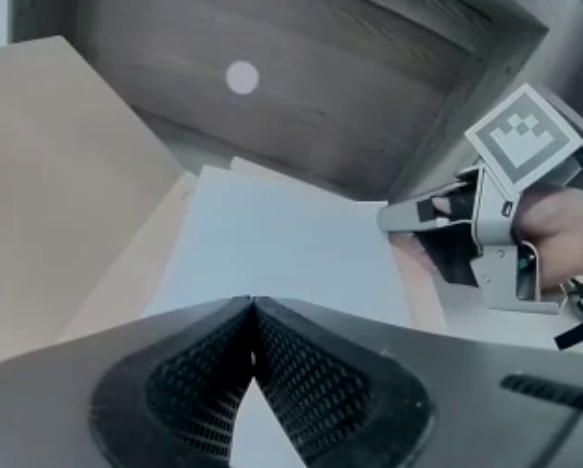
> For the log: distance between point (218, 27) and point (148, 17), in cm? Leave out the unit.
11.6
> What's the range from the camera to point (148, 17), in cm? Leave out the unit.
29.6
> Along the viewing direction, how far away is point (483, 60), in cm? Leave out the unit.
29.4
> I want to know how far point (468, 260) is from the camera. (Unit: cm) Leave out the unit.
24.9
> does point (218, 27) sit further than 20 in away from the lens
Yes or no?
No
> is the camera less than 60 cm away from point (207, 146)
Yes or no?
Yes
